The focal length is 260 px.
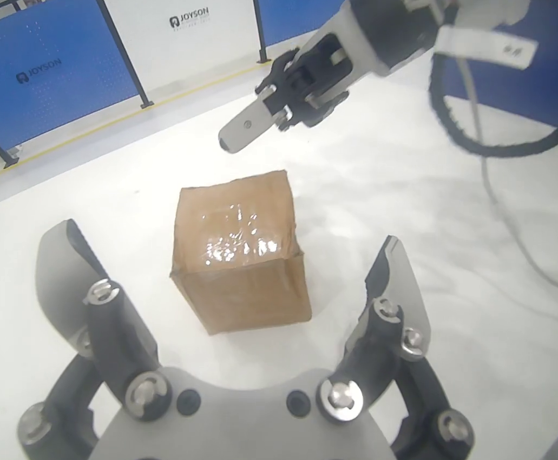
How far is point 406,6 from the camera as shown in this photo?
0.136 metres

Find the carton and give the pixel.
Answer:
(241, 252)

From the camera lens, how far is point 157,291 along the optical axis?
228 millimetres

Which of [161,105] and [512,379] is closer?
[512,379]

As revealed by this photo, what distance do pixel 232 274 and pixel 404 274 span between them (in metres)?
0.082

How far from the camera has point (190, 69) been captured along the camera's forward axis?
265.0cm

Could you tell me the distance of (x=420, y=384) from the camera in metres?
0.082

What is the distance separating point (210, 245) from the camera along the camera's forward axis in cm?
15.1

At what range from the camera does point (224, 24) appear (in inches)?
100.04

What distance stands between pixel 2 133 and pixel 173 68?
70.22 inches

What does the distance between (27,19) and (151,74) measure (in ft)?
3.558

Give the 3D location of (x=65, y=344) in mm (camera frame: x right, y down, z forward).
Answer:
(-184, 100, 199)

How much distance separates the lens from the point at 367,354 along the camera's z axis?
0.079 meters

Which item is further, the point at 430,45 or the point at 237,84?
the point at 237,84

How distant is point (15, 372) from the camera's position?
7.25 inches

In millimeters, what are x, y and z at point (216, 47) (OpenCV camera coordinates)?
(-667, -1973, 2646)

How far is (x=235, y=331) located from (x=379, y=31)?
8.42 inches
